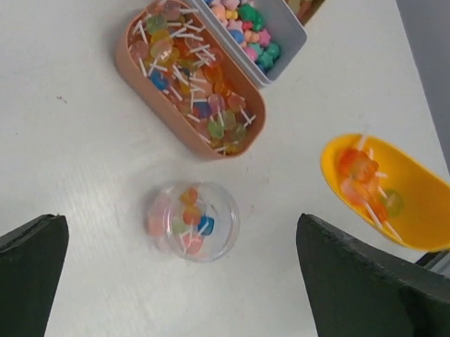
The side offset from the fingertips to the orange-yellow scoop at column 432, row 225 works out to 19 centimeters to the right.
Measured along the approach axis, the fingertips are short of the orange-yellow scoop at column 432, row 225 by 8 centimeters.
